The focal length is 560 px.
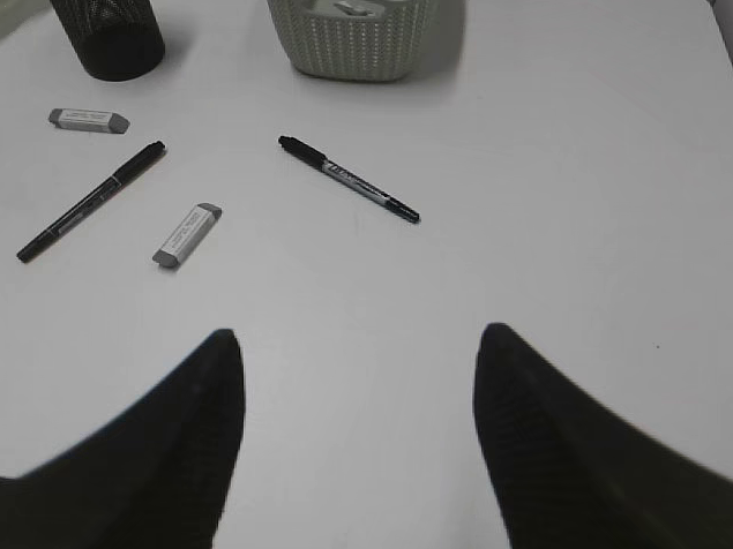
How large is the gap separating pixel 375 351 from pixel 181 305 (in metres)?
0.138

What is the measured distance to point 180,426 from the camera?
8.4cm

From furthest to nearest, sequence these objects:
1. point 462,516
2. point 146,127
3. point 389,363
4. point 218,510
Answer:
point 146,127 > point 389,363 > point 462,516 > point 218,510

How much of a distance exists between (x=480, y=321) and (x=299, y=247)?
141 millimetres

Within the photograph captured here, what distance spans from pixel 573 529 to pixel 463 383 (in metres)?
0.291

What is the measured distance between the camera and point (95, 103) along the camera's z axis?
502 mm

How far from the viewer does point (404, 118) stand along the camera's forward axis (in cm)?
48.8

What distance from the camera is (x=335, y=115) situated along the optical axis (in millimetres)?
490

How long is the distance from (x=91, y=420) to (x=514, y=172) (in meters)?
0.349

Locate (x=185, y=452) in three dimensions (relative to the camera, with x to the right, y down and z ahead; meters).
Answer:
(-0.027, 0.027, 0.086)

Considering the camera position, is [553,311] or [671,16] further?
[671,16]

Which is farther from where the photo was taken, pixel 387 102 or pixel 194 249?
pixel 387 102

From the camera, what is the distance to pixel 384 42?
0.465 m

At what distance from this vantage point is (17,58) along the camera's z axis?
534mm

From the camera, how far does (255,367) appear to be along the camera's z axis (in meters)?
0.369

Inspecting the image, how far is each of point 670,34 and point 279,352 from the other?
483 mm

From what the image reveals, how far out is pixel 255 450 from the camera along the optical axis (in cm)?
34.2

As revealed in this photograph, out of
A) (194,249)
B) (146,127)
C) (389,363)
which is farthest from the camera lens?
(146,127)

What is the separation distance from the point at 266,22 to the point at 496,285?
36.0 cm

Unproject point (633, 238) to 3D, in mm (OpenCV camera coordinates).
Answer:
(197, -27, 419)

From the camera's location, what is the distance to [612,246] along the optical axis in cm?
41.6

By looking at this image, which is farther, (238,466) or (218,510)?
(238,466)

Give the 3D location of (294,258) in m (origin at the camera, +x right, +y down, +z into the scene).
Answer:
(-0.052, -0.011, 0.413)
